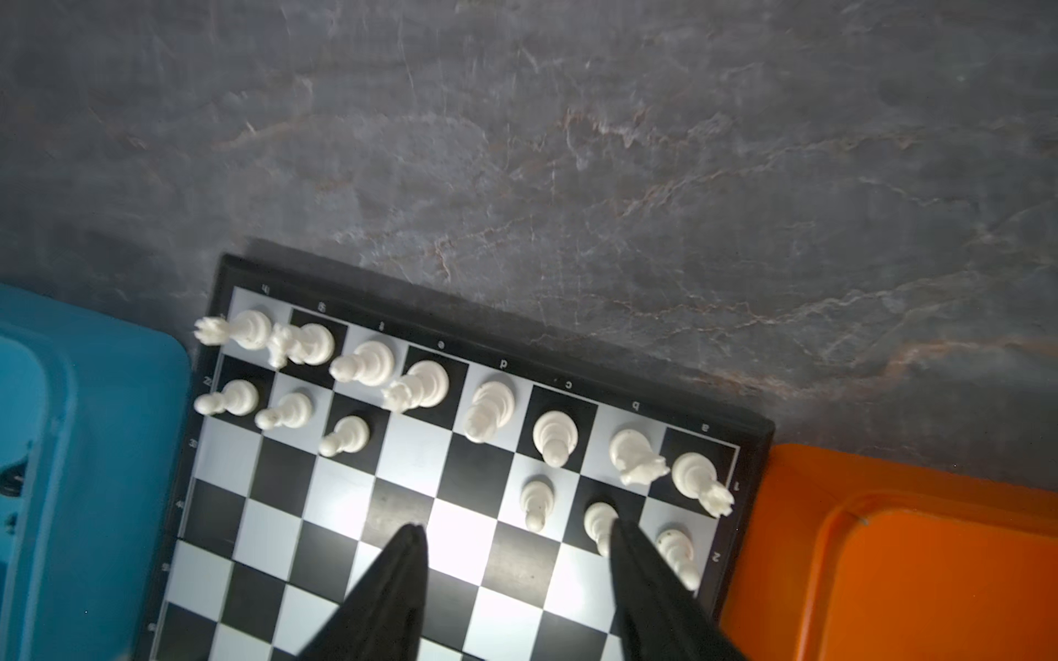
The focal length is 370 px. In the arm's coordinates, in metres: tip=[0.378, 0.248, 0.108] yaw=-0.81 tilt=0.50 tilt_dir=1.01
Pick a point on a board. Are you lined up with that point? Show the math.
Board: at (417, 447)
Spot straight below the gripper: (535, 450)
Gap right in the image ≈ -0.057 m
Gap up in the image ≈ -0.001 m
Image right, in the arm's axes = (cos(yaw), sin(yaw)) = (cos(-0.81), sin(-0.81)) = (0.689, -0.724)
Image up, in the arm's axes = (-sin(yaw), cos(yaw)) = (0.724, 0.689)
Move = gap right × image right + gap up × image up = -0.057 × (0.689, -0.724) + (-0.001) × (0.724, 0.689) = (-0.040, 0.041) m
New position = tip + move = (0.378, 0.248) + (-0.040, 0.041) = (0.338, 0.289) m
Distance to move = √((-0.040)² + 0.041²) = 0.057 m
Lined up (within 0.02 m)? 0.057 ≥ 0.02, so no
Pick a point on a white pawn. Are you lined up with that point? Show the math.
White pawn: at (536, 503)
Spot straight below the gripper: (535, 450)
Gap right in the image ≈ 0.001 m
Gap up in the image ≈ -0.020 m
Image right, in the arm's axes = (cos(yaw), sin(yaw)) = (cos(-0.81), sin(-0.81)) = (0.689, -0.724)
Image up, in the arm's axes = (-sin(yaw), cos(yaw)) = (0.724, 0.689)
Move = gap right × image right + gap up × image up = 0.001 × (0.689, -0.724) + (-0.020) × (0.724, 0.689) = (-0.014, -0.015) m
New position = tip + move = (0.378, 0.248) + (-0.014, -0.015) = (0.364, 0.233) m
Distance to move = √((-0.014)² + (-0.015)²) = 0.021 m
Lined up (within 0.02 m)? 0.021 ≥ 0.02, so no
